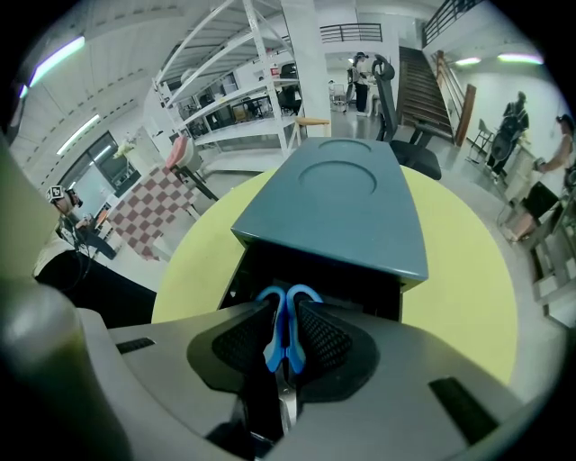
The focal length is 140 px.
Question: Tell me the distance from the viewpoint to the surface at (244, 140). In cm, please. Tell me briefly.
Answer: The z-distance from the camera to the surface at (244, 140) is 241.6 centimeters.

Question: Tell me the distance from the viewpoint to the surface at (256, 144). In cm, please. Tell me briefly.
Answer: The z-distance from the camera to the surface at (256, 144) is 209.0 centimeters.

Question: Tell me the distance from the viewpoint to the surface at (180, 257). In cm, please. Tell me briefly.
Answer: The z-distance from the camera to the surface at (180, 257) is 19.0 centimeters.

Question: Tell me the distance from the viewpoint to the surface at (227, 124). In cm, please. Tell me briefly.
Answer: The z-distance from the camera to the surface at (227, 124) is 317.4 centimeters.

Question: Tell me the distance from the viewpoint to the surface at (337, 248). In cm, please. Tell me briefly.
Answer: The z-distance from the camera to the surface at (337, 248) is 8.4 centimeters.

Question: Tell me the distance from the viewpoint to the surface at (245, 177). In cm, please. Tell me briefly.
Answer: The z-distance from the camera to the surface at (245, 177) is 176.1 centimeters.

